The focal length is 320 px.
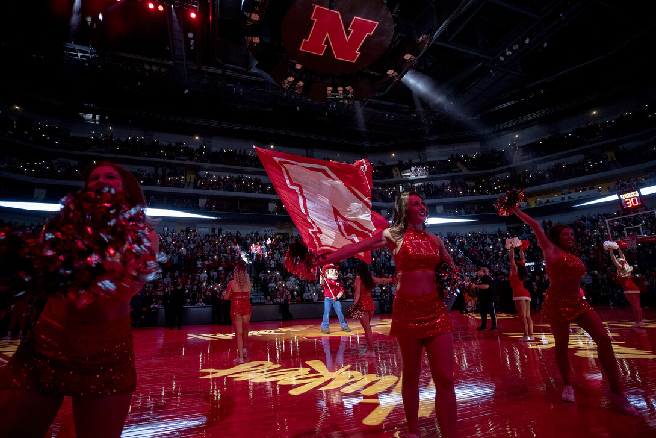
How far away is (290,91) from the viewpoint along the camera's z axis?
43.0 ft

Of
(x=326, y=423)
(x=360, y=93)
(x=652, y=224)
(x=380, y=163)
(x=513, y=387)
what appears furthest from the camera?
(x=380, y=163)

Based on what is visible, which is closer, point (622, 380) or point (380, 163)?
point (622, 380)

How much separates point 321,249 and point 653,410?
3.97 m

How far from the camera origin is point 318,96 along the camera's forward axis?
1305 centimetres

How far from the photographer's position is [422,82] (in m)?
20.4

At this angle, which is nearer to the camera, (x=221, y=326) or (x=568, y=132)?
(x=221, y=326)

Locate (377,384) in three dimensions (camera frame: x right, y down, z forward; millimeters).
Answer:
(660, 2218, 4352)

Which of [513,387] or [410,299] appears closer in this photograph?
[410,299]

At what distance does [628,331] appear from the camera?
7.59 m

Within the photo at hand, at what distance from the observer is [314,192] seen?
5672 mm

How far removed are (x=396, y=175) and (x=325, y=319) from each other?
73.3ft

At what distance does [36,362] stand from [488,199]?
31.2 m

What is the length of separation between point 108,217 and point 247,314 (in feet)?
16.8

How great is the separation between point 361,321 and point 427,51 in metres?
16.0

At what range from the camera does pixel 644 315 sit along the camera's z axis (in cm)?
1108

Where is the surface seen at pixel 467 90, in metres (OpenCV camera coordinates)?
(8.69, -8.00, 20.09)

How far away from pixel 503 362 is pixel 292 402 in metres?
3.66

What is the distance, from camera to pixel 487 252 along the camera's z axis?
22500mm

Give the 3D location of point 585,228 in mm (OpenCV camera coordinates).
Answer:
(17222, 604, 21656)

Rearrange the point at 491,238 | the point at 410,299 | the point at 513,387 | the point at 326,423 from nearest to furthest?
the point at 410,299 → the point at 326,423 → the point at 513,387 → the point at 491,238

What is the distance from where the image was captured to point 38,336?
1465 mm

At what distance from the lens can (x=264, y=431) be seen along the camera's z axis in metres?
2.98
